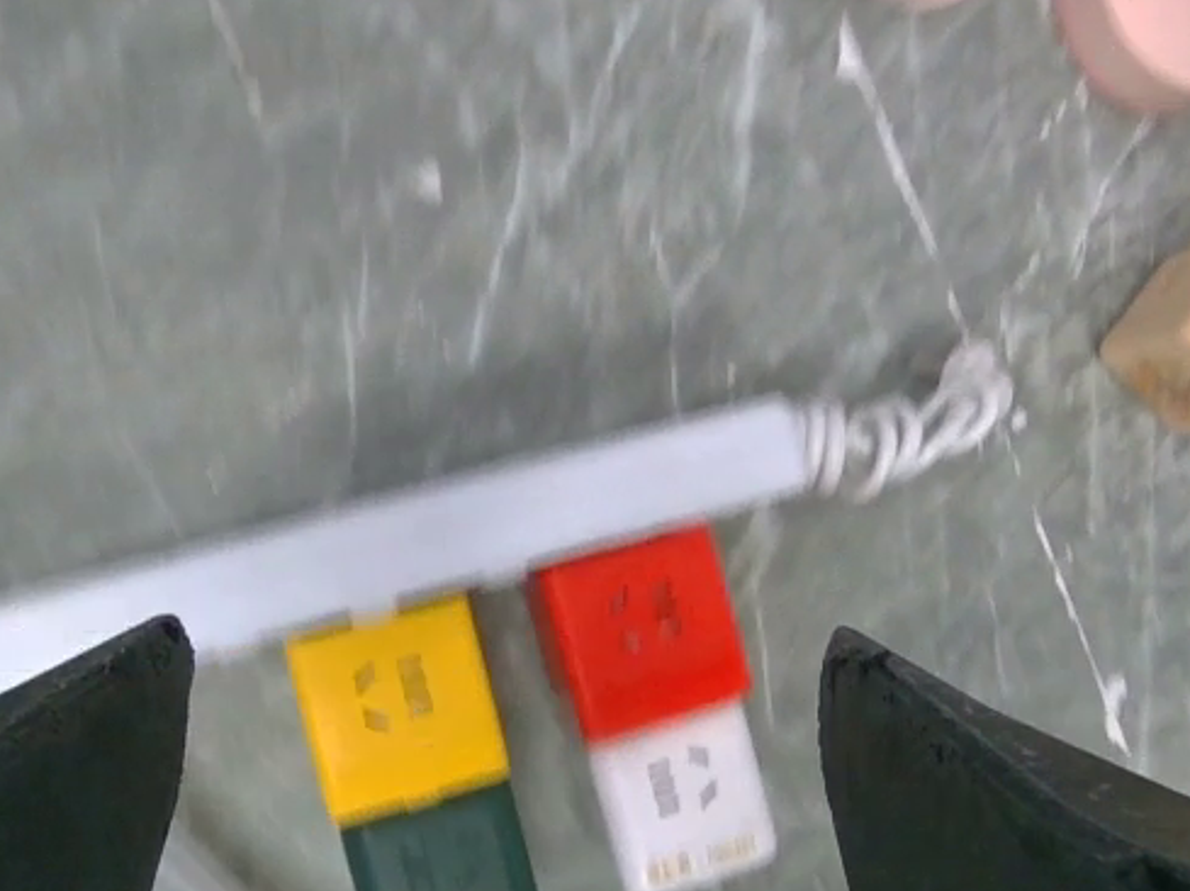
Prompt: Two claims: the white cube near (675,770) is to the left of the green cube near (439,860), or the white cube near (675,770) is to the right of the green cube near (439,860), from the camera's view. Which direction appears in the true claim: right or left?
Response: right

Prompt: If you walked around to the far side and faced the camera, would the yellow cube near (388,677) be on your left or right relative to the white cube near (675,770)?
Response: right

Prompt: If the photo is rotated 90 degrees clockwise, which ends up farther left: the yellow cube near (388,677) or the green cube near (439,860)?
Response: the green cube

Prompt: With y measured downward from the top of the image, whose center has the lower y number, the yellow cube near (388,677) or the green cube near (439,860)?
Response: the yellow cube

